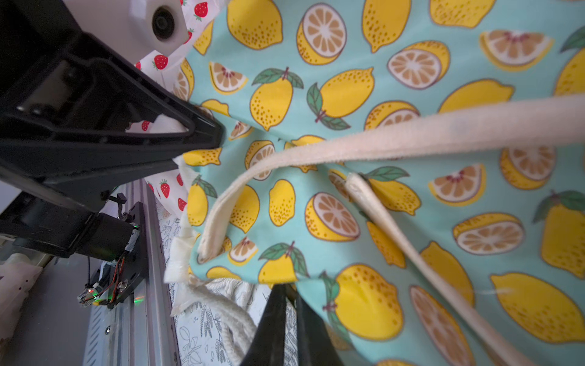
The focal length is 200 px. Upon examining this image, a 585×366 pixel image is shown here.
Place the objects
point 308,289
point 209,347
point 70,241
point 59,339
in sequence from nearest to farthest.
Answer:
point 308,289 → point 209,347 → point 70,241 → point 59,339

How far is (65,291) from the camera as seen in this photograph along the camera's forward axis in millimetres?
404

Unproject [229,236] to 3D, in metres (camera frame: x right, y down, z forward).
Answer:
(-0.027, 0.023, 0.092)

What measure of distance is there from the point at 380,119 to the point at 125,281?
0.391m

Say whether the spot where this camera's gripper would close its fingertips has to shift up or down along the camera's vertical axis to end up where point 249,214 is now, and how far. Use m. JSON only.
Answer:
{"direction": "up", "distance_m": 0.037}

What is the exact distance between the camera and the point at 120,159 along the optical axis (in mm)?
101

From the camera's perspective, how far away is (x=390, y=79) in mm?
77

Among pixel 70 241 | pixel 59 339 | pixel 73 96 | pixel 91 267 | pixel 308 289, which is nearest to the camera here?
pixel 308 289

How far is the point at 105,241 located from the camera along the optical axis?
318 millimetres

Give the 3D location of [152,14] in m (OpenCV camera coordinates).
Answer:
(-0.057, -0.064, 0.085)

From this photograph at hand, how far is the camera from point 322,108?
0.086m

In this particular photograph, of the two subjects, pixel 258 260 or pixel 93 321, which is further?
pixel 93 321

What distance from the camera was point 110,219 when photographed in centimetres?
32.4

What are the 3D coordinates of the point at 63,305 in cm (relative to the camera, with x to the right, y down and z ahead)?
(-41.6, 21.3, 37.7)

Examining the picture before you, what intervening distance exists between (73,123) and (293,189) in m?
0.101

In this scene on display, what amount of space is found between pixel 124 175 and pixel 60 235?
11.04 inches

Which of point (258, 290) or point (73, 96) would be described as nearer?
point (73, 96)

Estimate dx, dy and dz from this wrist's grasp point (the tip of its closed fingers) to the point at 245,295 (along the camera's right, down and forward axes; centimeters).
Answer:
(-4.3, 5.2, 10.2)

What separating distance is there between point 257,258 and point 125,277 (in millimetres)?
344

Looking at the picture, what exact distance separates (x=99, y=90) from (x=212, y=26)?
6.0 cm

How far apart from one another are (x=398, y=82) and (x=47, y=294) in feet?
2.354

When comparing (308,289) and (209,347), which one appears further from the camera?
(209,347)

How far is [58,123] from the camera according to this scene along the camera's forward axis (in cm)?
8.8

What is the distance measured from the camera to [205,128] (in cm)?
10.5

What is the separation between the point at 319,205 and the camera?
2.95 inches

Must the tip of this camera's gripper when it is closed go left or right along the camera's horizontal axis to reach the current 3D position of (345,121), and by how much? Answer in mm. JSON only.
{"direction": "right", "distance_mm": 22}

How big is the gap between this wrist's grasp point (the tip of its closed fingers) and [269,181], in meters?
0.052
